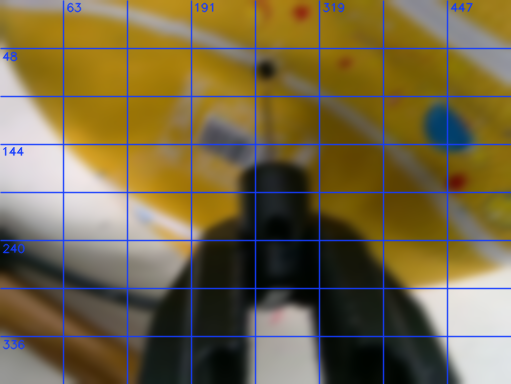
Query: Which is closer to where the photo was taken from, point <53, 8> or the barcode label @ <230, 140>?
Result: Point <53, 8>
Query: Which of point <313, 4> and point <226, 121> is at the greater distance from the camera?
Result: Point <226, 121>
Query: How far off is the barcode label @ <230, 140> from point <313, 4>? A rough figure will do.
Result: Roughly 51 mm
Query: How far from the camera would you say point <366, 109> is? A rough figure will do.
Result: Roughly 114 mm
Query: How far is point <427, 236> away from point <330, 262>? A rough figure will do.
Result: Roughly 42 mm
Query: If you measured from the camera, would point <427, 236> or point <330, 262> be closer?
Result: Point <330, 262>
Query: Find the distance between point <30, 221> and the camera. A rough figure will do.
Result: Roughly 225 mm
